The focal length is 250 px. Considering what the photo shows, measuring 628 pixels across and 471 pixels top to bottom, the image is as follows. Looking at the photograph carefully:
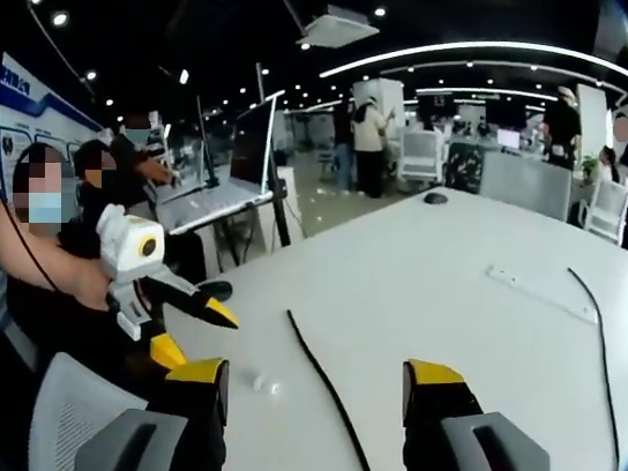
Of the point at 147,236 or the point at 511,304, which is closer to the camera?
the point at 147,236

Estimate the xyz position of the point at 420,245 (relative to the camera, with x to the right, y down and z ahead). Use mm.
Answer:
(271, 23, 578)

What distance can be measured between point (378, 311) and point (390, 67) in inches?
221.98

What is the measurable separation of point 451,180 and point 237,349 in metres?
2.862

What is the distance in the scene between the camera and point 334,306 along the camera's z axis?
0.414 meters

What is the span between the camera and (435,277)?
1.467 feet

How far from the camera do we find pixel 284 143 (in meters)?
4.858

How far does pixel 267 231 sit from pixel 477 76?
192.81 inches

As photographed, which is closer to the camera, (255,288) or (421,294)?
(421,294)

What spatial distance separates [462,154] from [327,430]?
2.901 m

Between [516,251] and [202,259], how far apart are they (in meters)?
1.470

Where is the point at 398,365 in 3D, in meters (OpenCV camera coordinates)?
(0.116, 0.173, 0.281)

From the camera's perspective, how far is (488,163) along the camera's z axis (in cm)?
86.4

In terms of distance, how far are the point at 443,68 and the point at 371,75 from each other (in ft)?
5.524

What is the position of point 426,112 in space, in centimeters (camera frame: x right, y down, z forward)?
(167.6, -183.7, 302.7)

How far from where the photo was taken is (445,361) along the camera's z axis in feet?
0.878

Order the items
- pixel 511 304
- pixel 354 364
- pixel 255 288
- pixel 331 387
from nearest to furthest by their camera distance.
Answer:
pixel 331 387 < pixel 354 364 < pixel 511 304 < pixel 255 288

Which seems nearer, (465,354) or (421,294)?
(465,354)

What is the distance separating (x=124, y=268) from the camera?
0.198 metres

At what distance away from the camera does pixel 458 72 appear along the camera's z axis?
3.435m

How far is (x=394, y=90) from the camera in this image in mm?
4192

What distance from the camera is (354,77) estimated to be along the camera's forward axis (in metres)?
4.712

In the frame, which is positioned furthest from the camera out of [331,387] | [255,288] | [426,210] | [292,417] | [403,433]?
[426,210]
